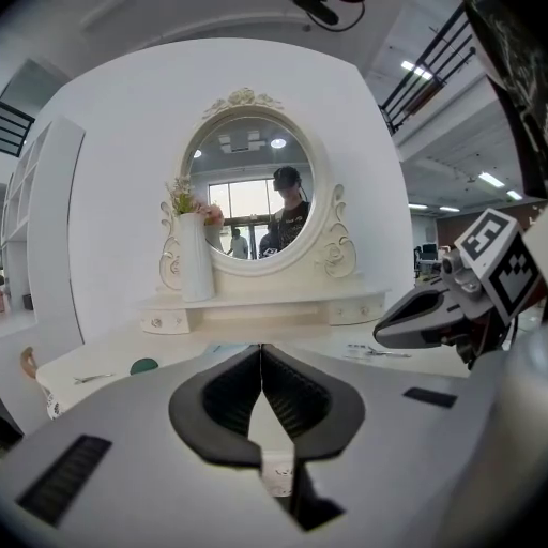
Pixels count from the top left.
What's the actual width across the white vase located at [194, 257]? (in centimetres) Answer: 8.2
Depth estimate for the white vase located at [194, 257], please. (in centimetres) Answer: 41.2
